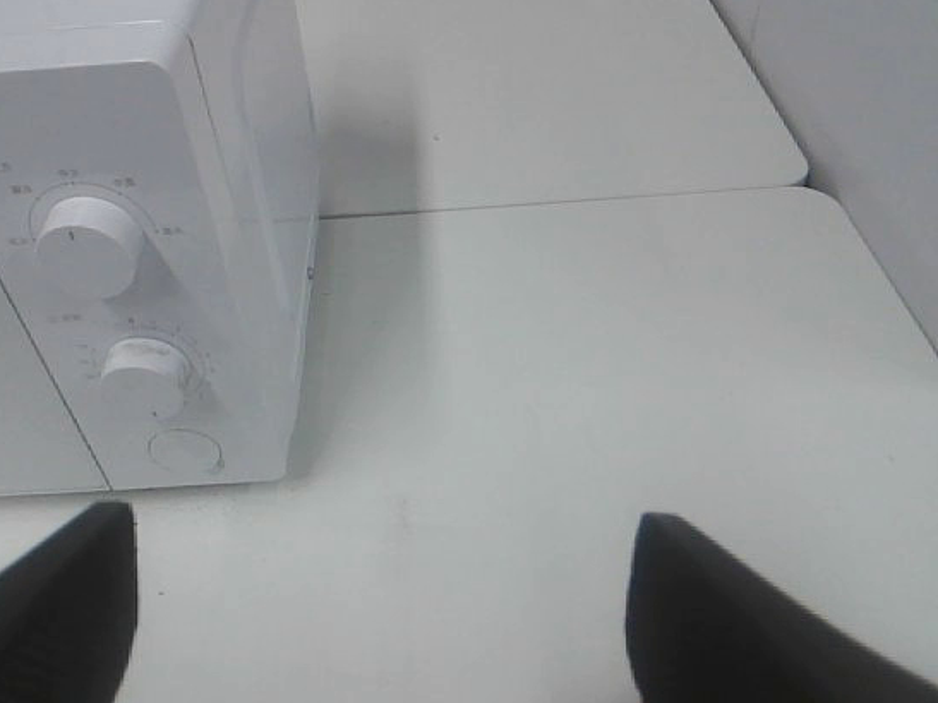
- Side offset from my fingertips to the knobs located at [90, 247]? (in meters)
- 0.103 meters left
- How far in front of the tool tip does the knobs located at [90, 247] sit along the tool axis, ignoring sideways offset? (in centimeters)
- Approximately 20.2 centimeters
